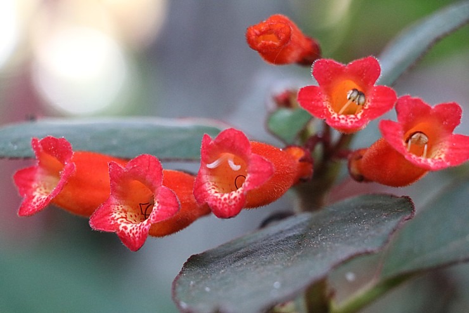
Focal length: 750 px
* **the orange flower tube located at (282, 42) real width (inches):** 0.4
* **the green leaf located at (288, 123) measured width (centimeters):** 0.8
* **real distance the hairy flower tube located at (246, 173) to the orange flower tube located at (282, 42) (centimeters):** 2.9
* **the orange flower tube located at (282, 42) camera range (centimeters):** 15.2
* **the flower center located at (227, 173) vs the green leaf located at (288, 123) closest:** flower center
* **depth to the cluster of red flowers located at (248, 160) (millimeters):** 134
